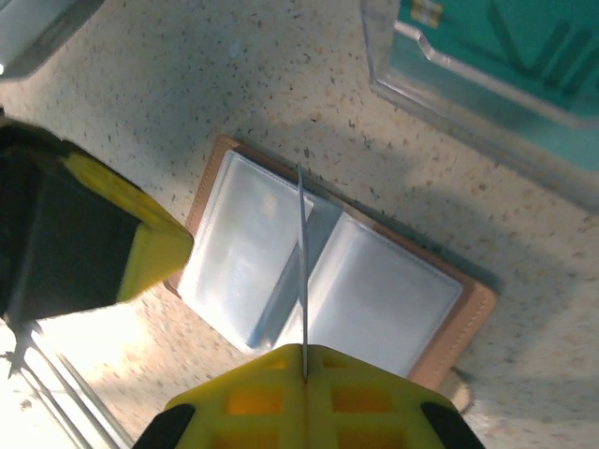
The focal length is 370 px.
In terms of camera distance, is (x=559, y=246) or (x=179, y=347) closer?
(x=559, y=246)

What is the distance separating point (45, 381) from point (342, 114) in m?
0.352

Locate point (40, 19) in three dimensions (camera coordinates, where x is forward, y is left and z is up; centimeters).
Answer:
(10.5, 7.5, 6.0)

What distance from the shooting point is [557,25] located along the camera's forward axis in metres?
0.101

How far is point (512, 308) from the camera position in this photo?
0.148 m

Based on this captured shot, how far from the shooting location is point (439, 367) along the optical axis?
15.6cm

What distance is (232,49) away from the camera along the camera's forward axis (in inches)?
7.83

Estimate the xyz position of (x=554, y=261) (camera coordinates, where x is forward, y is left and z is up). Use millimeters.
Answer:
(139, -97, -13)

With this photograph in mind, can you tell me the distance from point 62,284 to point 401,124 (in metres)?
0.149

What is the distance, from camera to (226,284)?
0.201 m

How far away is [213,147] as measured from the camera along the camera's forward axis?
21.0cm

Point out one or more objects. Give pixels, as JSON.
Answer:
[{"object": "clear case", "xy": [487, 112]}]

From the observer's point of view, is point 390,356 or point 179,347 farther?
point 179,347

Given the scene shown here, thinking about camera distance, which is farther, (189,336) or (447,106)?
(189,336)

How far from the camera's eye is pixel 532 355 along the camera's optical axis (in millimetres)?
146

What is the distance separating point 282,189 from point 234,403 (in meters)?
0.122

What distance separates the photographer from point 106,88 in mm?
251

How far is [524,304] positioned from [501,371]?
3.1 centimetres
